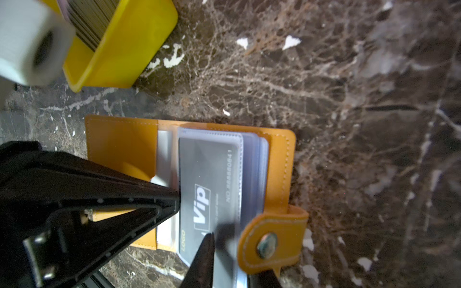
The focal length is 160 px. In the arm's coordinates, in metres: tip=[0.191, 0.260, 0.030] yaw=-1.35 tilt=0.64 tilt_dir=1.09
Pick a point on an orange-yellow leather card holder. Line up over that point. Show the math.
Orange-yellow leather card holder: pixel (120, 139)
Where the gripper would land: (227, 242)
Gap right in the image ≈ -0.090 m
Gap up in the image ≈ 0.055 m
Image right, in the arm's axes = (cos(yaw), sin(yaw)) = (cos(-1.35), sin(-1.35)) = (0.219, -0.976)
Image up, in the arm's axes = (-sin(yaw), cos(yaw)) = (0.976, 0.219)
Move = gap right * image right + gap up * image up = -0.090 * (0.219, -0.976) + 0.055 * (0.976, 0.219) = (0.034, 0.100) m
Target = tip + move = (0.191, 0.260) + (0.034, 0.100) = (0.225, 0.360) m
Length of the move = sqrt(0.034^2 + 0.100^2) = 0.106 m
Already lined up (within 0.02 m)? 0.106 >= 0.02, so no
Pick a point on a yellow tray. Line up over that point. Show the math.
Yellow tray: pixel (144, 20)
Where the gripper would land: (227, 242)
Gap right in the image ≈ -0.051 m
Gap up in the image ≈ 0.124 m
Image right, in the arm's axes = (cos(yaw), sin(yaw)) = (cos(-1.35), sin(-1.35)) = (0.219, -0.976)
Image up, in the arm's axes = (-sin(yaw), cos(yaw)) = (0.976, 0.219)
Move = gap right * image right + gap up * image up = -0.051 * (0.219, -0.976) + 0.124 * (0.976, 0.219) = (0.110, 0.077) m
Target = tip + move = (0.191, 0.260) + (0.110, 0.077) = (0.301, 0.337) m
Length of the move = sqrt(0.110^2 + 0.077^2) = 0.134 m
Already lined up (within 0.02 m)? 0.134 >= 0.02, so no
